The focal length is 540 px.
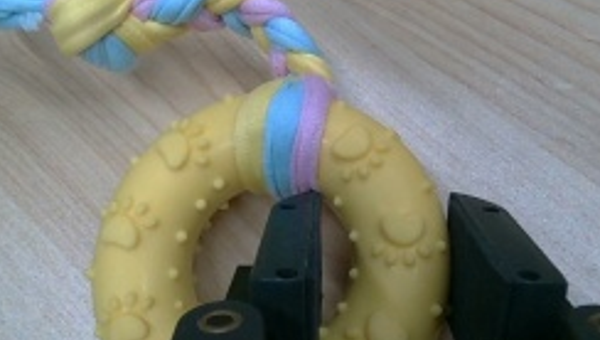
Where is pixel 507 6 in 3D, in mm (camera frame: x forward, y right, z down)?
(133, 52, -41)

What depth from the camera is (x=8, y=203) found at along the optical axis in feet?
0.43

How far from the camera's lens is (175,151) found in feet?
0.34

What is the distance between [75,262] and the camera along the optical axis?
0.12m

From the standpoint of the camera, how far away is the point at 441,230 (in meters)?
0.09

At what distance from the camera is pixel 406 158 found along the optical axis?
0.10 meters

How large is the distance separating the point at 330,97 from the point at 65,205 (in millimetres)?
68

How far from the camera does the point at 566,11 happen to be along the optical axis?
131mm

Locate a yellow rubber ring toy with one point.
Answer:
(178,294)

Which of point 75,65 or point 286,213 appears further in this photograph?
point 75,65

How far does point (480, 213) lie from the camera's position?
0.276 feet

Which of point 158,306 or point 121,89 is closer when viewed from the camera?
point 158,306

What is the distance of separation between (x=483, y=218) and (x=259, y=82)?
2.78 inches

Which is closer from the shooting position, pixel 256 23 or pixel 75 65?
pixel 256 23

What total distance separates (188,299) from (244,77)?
0.06 m

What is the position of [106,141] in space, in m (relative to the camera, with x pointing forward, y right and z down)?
(0.134, -0.046, -0.006)

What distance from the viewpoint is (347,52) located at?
0.13 meters

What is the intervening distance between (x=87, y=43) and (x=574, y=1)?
114 millimetres
